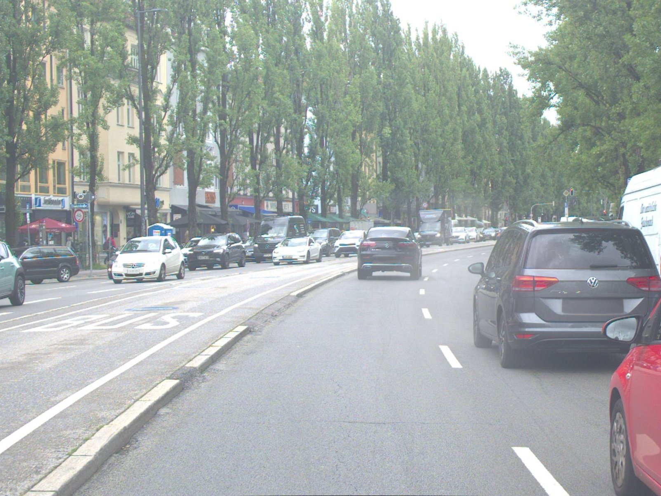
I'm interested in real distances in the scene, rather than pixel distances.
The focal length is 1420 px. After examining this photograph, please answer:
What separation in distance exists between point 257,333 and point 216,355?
4.26 metres

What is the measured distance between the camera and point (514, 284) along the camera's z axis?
50.9ft

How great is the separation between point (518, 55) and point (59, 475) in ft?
182

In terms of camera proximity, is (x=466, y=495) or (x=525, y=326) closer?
(x=466, y=495)

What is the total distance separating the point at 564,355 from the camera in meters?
15.0

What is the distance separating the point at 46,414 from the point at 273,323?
11593 millimetres

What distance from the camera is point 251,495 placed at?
8.02 m

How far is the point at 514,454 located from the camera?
952cm

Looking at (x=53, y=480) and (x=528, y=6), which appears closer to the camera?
(x=53, y=480)

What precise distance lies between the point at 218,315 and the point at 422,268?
19261 mm

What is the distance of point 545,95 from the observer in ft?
203

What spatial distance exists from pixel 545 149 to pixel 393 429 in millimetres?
56353

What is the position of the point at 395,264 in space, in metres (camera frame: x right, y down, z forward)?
(1.91, 0.49, 41.78)

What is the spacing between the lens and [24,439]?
940 centimetres

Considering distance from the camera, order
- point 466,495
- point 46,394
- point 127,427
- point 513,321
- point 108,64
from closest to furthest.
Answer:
point 466,495 → point 127,427 → point 46,394 → point 513,321 → point 108,64

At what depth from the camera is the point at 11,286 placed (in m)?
30.7

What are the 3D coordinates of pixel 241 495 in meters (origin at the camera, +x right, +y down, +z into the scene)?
(-0.50, 1.40, 8.05)

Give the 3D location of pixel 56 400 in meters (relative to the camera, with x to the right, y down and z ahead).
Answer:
(-2.24, 1.24, 11.63)

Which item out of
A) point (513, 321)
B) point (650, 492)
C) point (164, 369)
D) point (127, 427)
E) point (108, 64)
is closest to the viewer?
point (650, 492)

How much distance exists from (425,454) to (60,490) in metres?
2.86

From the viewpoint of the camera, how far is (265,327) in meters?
21.2

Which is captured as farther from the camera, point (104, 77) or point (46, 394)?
point (104, 77)

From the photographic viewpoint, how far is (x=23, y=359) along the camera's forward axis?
15.5 metres
